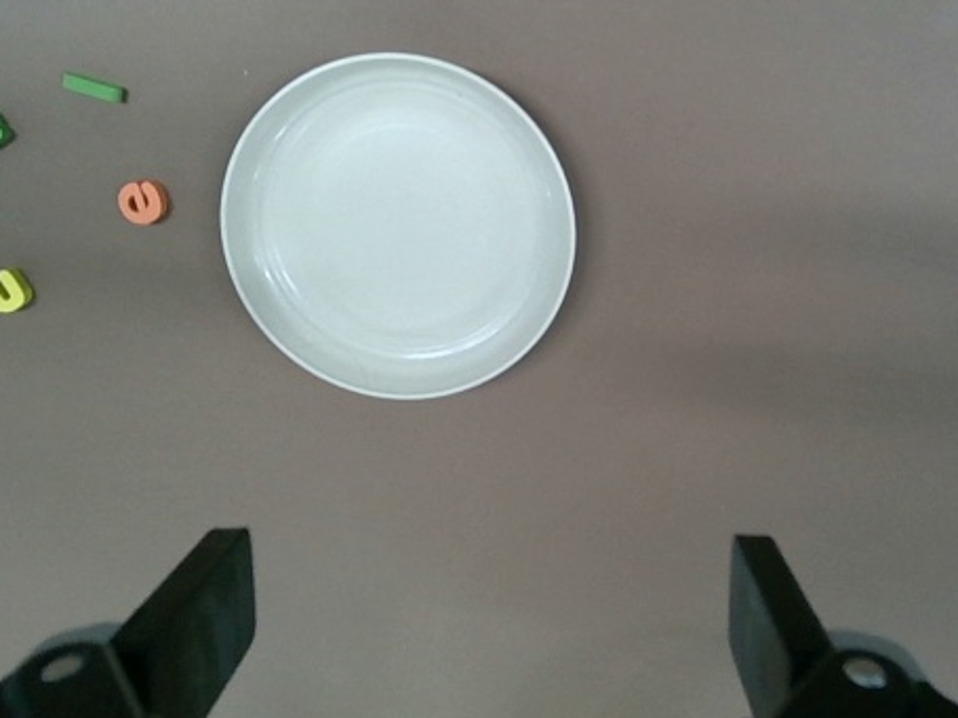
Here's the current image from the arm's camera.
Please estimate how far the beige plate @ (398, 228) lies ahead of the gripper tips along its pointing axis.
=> 319 mm more.
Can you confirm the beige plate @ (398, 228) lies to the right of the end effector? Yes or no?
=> no
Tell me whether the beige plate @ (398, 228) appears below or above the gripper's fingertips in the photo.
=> In the photo, the beige plate @ (398, 228) is above the gripper's fingertips.
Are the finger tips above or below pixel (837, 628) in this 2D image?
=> The finger tips appear above pixel (837, 628) in the 2D image.
